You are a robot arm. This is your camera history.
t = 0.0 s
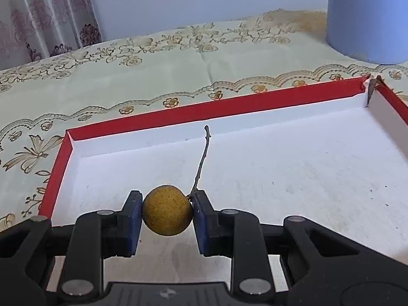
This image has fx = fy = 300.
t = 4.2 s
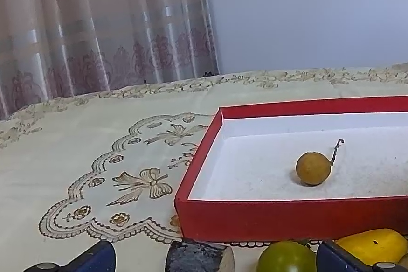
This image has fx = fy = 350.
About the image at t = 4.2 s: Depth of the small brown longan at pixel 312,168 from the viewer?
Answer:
The distance from the camera to the small brown longan at pixel 312,168 is 26 centimeters.
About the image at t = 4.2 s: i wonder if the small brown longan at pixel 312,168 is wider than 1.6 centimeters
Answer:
Yes.
